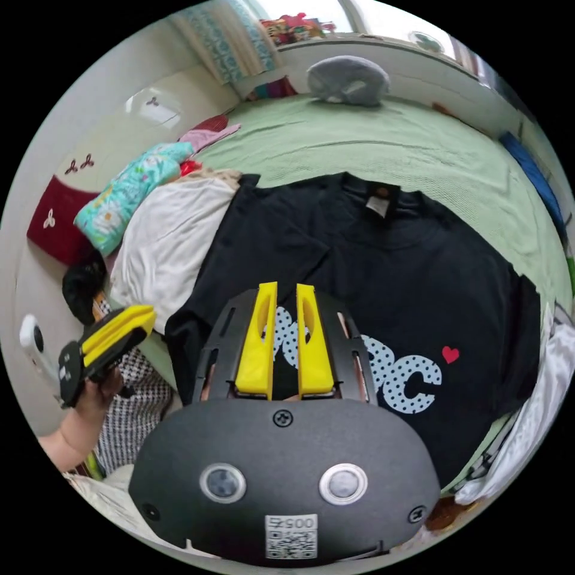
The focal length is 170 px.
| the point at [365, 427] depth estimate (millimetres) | 41 |
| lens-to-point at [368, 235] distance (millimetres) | 226 |
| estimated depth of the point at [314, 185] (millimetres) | 274 |
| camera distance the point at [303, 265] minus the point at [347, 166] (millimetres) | -45 |
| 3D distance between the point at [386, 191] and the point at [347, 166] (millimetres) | 148 |
